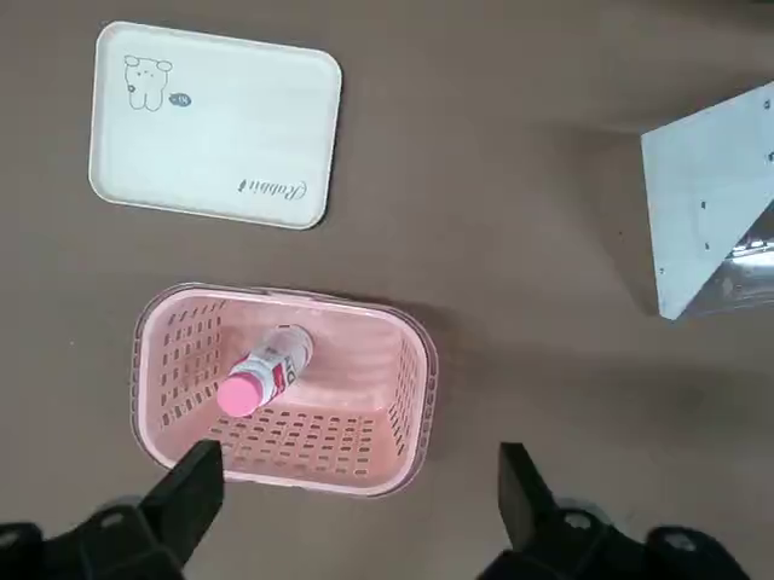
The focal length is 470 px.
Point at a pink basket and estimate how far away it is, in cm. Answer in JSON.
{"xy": [347, 431], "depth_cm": 59.2}
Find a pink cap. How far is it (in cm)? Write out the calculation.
Position in the image: (240, 393)
Endpoints: (224, 411), (256, 378)
Size in the image = √((256 - 224)² + (411 - 378)²) = 46 px
Actual size ≈ 4.1 cm
Distance from the camera = focal length × actual size / size in the image = 470 × 4.1 / 46 = 41.9 cm
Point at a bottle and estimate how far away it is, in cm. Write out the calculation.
Position in the image: (275, 363)
Endpoints: (248, 353), (283, 391)
Size in the image = √((283 - 248)² + (391 - 353)²) = 52 px
Actual size ≈ 5.3 cm
Distance from the camera = focal length × actual size / size in the image = 470 × 5.3 / 52 = 47.9 cm
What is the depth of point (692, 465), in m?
0.65
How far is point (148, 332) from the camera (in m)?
0.45
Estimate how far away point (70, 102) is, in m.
0.60
